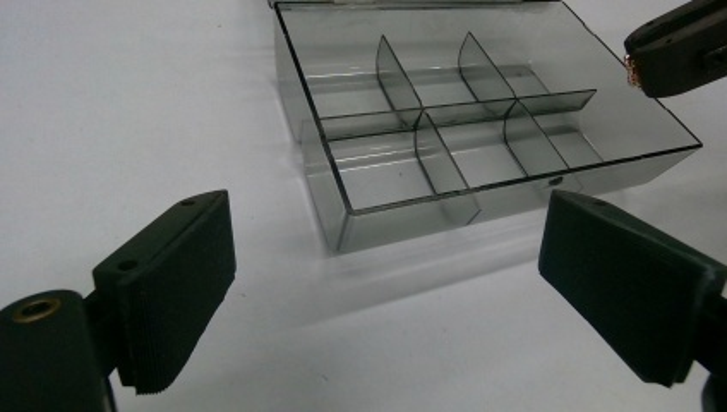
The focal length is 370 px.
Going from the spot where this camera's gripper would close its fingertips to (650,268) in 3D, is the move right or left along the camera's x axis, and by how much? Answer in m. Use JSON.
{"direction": "right", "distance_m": 0.040}

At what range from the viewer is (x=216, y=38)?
0.217 meters

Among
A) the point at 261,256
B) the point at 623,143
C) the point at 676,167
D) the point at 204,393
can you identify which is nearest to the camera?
the point at 204,393

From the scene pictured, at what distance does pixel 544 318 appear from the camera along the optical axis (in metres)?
0.163

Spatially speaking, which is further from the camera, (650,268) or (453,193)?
(453,193)

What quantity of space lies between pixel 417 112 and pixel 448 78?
0.069 metres

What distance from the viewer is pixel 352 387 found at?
0.134 metres

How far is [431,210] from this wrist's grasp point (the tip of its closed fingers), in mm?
27

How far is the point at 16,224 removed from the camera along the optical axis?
0.141 metres

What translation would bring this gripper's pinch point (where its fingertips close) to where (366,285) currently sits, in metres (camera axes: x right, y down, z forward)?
(-0.009, 0.031, 0.044)

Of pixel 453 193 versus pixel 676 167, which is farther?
pixel 676 167

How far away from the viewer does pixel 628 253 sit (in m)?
0.068

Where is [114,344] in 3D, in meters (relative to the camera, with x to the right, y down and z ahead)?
(-0.041, 0.023, 0.061)

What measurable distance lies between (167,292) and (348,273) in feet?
0.310

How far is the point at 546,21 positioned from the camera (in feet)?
0.768

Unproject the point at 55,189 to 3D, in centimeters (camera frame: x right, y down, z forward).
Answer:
(-12.6, -0.7, 15.1)

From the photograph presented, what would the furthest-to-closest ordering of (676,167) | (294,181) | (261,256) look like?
(676,167)
(294,181)
(261,256)

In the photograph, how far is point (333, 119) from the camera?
0.167 metres

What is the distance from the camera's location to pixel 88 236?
144mm

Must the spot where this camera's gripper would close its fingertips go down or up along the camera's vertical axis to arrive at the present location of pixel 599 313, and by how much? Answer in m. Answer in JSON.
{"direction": "down", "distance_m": 0.021}

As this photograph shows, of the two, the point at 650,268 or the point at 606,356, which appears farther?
the point at 606,356

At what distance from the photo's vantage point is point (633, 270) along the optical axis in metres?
0.068

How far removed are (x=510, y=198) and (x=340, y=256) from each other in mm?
75

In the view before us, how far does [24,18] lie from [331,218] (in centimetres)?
20.5

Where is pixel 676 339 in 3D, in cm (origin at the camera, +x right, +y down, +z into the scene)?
(5.3, 2.2, 6.3)

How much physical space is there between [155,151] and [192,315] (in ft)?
0.394

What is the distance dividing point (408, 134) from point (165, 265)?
15.0 centimetres
